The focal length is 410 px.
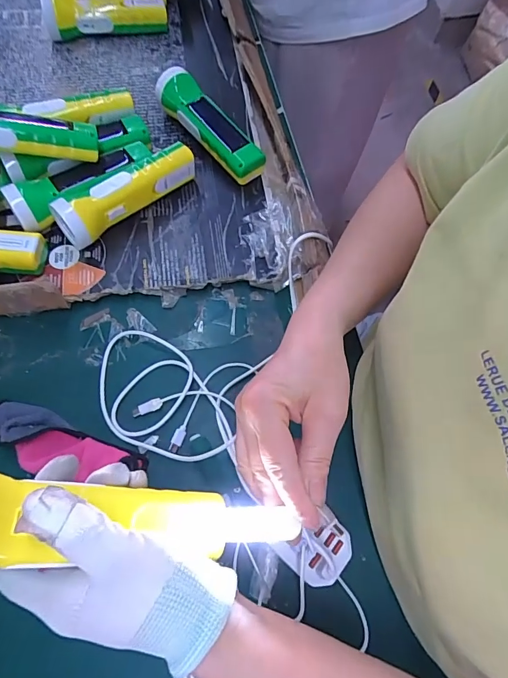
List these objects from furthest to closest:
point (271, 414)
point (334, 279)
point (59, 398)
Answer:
point (59, 398), point (334, 279), point (271, 414)

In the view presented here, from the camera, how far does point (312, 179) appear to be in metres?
1.063

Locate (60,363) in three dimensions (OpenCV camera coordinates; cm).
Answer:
(-19.7, 2.5, 41.6)

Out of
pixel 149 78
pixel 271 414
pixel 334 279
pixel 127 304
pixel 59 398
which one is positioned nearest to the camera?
pixel 271 414

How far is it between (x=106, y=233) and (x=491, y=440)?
41.8 centimetres

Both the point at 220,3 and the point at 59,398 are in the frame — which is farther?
the point at 220,3

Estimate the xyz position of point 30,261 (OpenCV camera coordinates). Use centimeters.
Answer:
(-23.0, -7.9, 42.1)

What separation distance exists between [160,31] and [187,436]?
0.596 m

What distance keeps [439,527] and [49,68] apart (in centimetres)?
71.9

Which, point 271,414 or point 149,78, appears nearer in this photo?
point 271,414

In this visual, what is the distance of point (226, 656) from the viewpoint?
211 mm

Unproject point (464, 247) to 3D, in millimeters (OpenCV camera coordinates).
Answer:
(126, -55, 249)

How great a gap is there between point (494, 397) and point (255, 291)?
11.13 inches

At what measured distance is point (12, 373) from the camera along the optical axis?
1.346 ft

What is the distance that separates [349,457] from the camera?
0.387m

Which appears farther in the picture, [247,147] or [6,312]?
[247,147]

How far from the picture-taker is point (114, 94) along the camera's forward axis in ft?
1.631

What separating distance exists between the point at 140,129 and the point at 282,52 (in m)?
0.331

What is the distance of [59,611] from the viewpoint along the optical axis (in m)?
0.206

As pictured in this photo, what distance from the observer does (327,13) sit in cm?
58.3

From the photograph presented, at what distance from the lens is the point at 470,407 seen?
23.2 centimetres

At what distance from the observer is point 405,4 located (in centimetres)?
56.9

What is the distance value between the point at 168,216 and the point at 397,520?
1.283 ft
